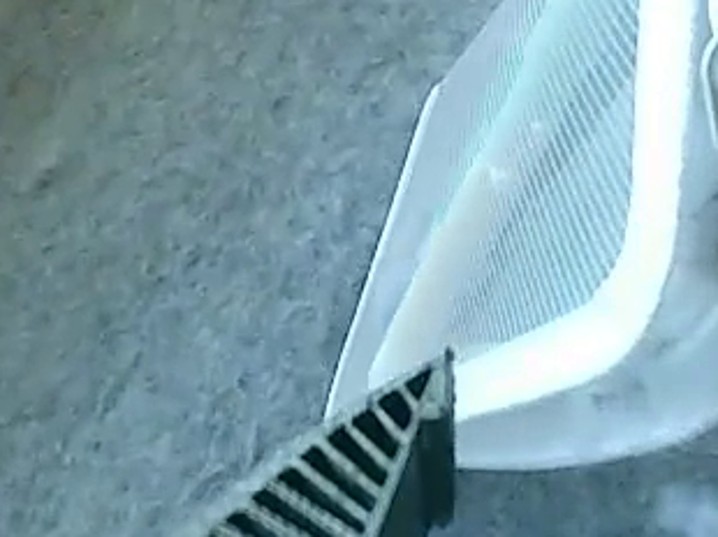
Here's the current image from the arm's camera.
Input: Distance from the spot at x=89, y=140 to the spot at x=72, y=526?
Options: 7.9 centimetres | 16.0 centimetres | 65.1 centimetres | 32.3 centimetres
Output: 16.0 centimetres
Input: Which of the spot at x=374, y=320 and the spot at x=89, y=140 is at the front, depth-wise?
Options: the spot at x=89, y=140 | the spot at x=374, y=320
Output: the spot at x=374, y=320
Input: please estimate depth for the spot at x=72, y=526
Options: 21.0 centimetres | 34.6 centimetres
Output: 34.6 centimetres
Input: Looking at this photo, what's the depth of the spot at x=295, y=61?
Options: 18.3 centimetres | 39.5 centimetres
Output: 39.5 centimetres
Input: what is distance of the spot at x=59, y=42 to the camera
Options: 47.8 centimetres | 140.6 centimetres | 27.9 centimetres | 82.0 centimetres
Output: 47.8 centimetres
Input: I'd like the distance from the camera to the spot at x=496, y=487.
Options: 57.9 centimetres | 27.9 centimetres
Output: 27.9 centimetres
Input: How far is the spot at x=1, y=63 from me, looking through this camera?
Options: 77.9 centimetres | 49.3 centimetres | 123.0 centimetres | 194.4 centimetres
Output: 49.3 centimetres
Input: What distance separates the spot at x=496, y=487 from the spot at x=374, y=320?
Options: 4.0 centimetres | 6.6 centimetres
Output: 6.6 centimetres
